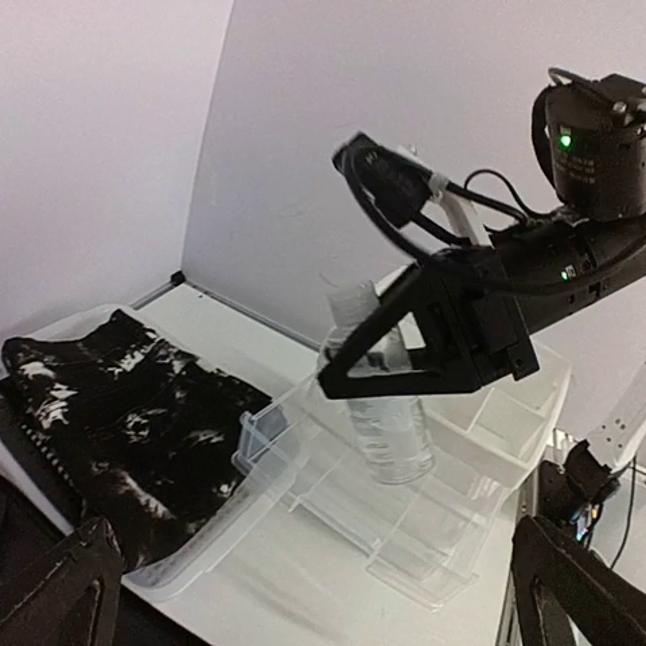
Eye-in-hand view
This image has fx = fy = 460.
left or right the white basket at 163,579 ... left
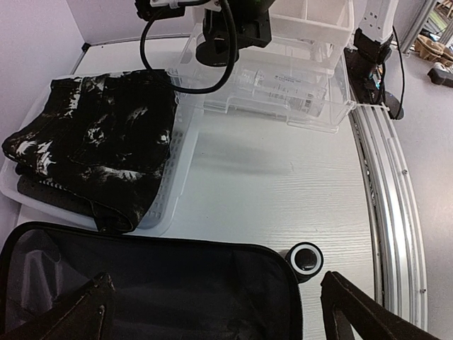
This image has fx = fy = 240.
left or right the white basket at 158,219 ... left
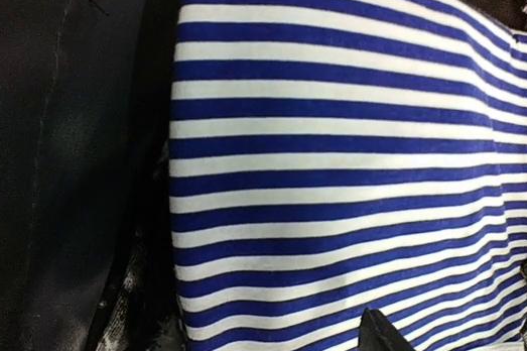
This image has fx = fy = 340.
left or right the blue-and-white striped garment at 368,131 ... right
